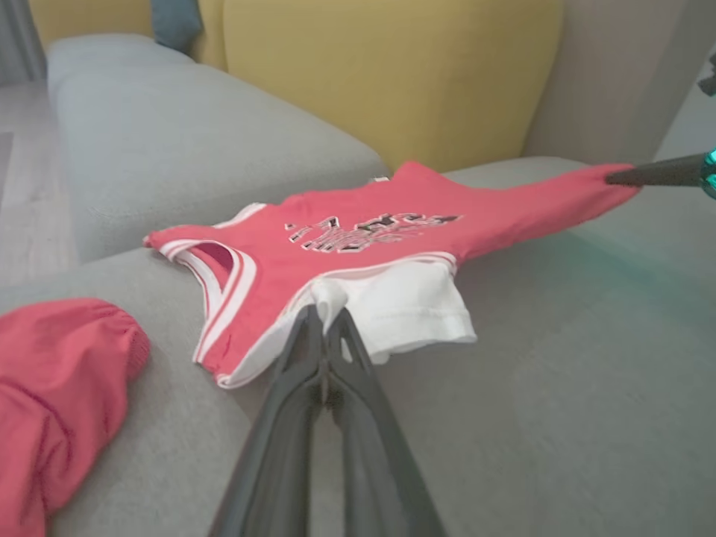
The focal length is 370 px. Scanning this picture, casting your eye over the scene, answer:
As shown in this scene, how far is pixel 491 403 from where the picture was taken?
0.812 feet

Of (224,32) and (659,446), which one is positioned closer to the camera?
(659,446)

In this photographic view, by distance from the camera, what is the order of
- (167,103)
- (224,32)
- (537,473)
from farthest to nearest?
(224,32)
(167,103)
(537,473)

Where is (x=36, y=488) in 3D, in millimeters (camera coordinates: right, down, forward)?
(-155, 106, 151)

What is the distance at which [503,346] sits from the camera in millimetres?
288

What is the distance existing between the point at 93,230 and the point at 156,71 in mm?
906

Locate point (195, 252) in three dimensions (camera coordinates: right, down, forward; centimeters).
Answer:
(-14.9, -1.5, 32.4)

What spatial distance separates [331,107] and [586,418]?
0.849 meters

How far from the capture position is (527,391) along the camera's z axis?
0.851ft

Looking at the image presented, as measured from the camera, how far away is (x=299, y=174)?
2.042 ft

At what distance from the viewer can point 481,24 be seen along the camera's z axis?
61.5cm

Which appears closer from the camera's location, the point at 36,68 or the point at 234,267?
the point at 234,267

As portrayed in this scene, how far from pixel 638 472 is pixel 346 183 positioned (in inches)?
22.04

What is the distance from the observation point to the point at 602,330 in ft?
1.038

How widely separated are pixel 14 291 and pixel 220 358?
0.246m

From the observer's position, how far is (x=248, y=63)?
1.222 m

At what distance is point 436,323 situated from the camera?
0.507 ft
